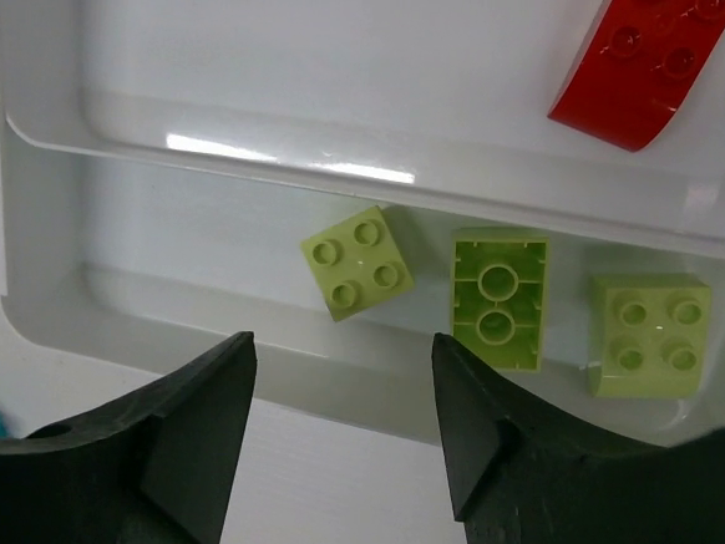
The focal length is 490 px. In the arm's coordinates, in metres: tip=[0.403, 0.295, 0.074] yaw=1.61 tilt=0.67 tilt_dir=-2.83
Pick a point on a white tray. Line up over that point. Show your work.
White tray: pixel (199, 100)
Where the gripper would land: (363, 316)
Gap right in the picture ~ -0.068 m
Gap up in the picture ~ 0.079 m
Picture right, in the arm's axes = (cos(yaw), sin(yaw)) = (cos(1.61), sin(1.61)) = (-0.039, 0.999)
Picture up, in the arm's axes = (-sin(yaw), cos(yaw)) = (-0.999, -0.039)
Move = gap right * picture right + gap up * picture up = -0.068 * (-0.039, 0.999) + 0.079 * (-0.999, -0.039) = (-0.076, -0.071) m
Goal = tip + move = (0.403, 0.295) + (-0.076, -0.071) = (0.327, 0.224) m
Distance to move = sqrt((-0.076)**2 + (-0.071)**2) = 0.104 m
Lined up already (within 0.02 m)? 0.104 >= 0.02, so no
